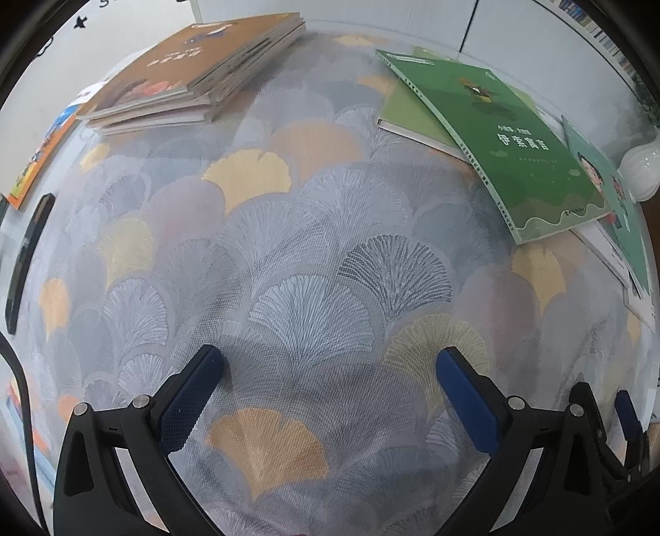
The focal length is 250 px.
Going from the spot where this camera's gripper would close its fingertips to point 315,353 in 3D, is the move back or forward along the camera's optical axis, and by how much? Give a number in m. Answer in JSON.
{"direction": "back", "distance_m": 0.024}

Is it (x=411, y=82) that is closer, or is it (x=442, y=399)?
(x=442, y=399)

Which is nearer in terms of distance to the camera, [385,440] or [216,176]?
[385,440]

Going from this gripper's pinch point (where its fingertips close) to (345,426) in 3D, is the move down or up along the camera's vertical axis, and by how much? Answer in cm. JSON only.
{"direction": "down", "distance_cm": 3.1}

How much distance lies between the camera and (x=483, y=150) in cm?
12.5

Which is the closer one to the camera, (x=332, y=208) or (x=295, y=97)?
(x=332, y=208)

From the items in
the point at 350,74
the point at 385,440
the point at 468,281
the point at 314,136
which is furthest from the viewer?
the point at 350,74

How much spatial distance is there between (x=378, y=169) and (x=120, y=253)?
0.543 feet

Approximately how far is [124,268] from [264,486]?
140 millimetres

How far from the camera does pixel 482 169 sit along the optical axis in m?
0.118

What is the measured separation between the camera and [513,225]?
10.7cm

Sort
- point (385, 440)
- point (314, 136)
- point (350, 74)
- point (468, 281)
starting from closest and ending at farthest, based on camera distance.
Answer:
point (385, 440), point (468, 281), point (314, 136), point (350, 74)

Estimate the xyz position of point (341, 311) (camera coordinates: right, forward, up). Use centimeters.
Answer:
(0.6, 11.2, -1.6)

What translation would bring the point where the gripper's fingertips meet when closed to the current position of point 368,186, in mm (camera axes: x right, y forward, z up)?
(23, 2, 84)

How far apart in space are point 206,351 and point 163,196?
0.102m

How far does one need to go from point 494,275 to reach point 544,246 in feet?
0.195

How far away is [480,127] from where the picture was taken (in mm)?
136

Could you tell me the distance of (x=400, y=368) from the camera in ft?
0.344

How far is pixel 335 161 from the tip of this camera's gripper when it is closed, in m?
0.101

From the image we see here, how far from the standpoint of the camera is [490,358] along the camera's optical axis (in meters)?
0.105

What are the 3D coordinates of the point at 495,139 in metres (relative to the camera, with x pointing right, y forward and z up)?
(0.119, 0.132, 0.096)

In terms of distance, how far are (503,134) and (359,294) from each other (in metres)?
0.169

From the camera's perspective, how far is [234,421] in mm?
95

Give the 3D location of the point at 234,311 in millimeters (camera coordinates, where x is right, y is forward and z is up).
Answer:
(-43, 111, -16)

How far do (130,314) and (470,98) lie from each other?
291mm

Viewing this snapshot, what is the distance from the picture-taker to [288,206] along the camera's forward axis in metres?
0.127

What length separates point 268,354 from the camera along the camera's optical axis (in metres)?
0.106
